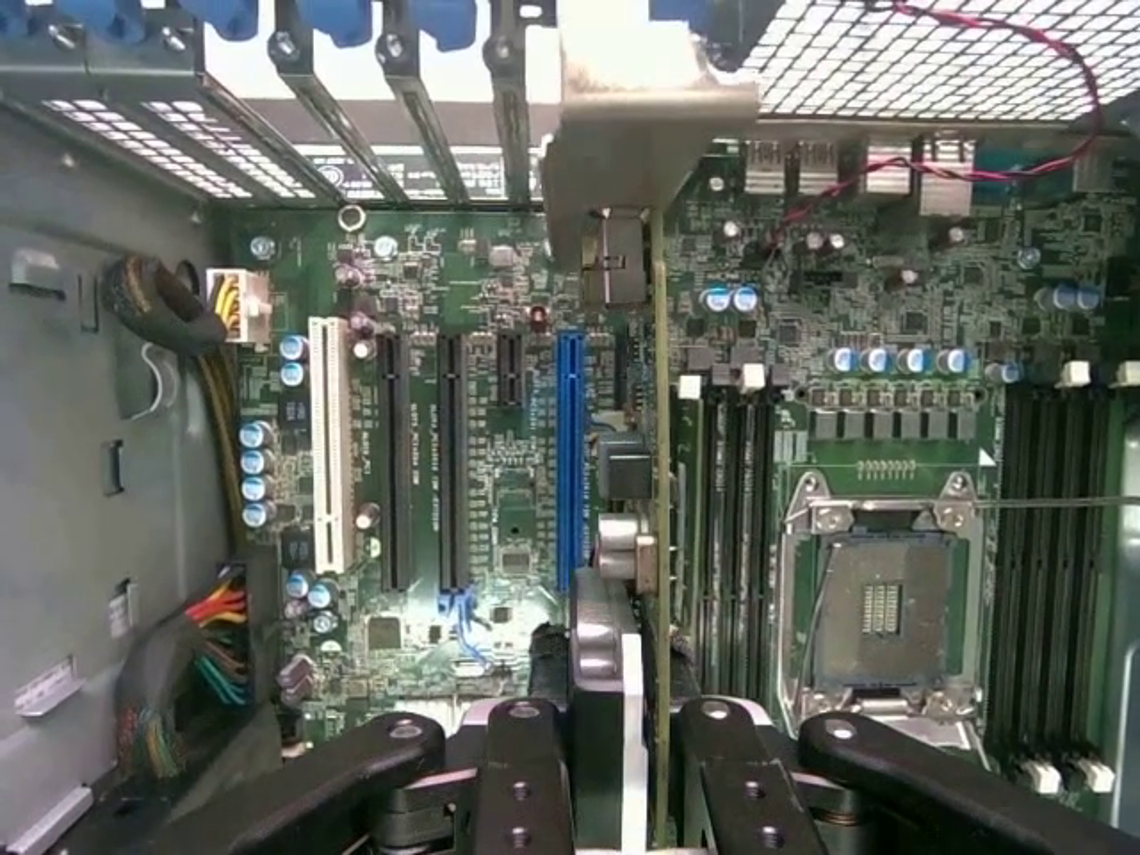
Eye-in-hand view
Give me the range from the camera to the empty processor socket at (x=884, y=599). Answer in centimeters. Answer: 25.7 cm
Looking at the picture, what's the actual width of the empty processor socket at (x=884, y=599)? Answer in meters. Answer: 0.047 m
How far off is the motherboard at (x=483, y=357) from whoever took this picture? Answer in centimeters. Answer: 24.4 cm
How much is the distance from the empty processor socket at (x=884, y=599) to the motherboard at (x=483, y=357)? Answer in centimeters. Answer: 17.1 cm
